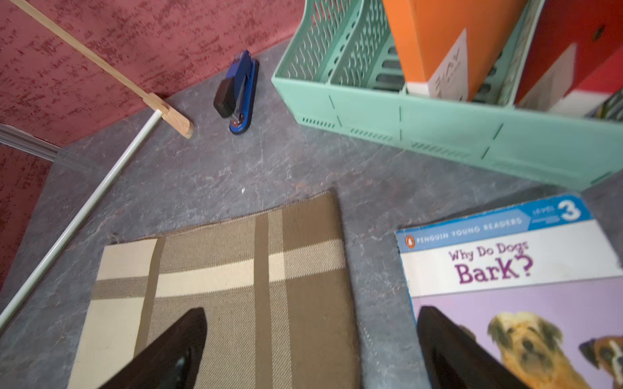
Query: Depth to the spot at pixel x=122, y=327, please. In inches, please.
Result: ~13.6 in
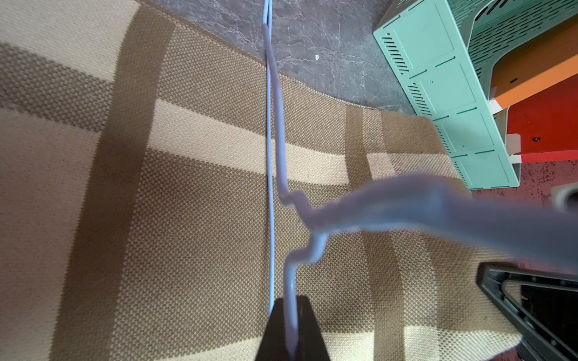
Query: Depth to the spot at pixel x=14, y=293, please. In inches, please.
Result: ~4.3 in
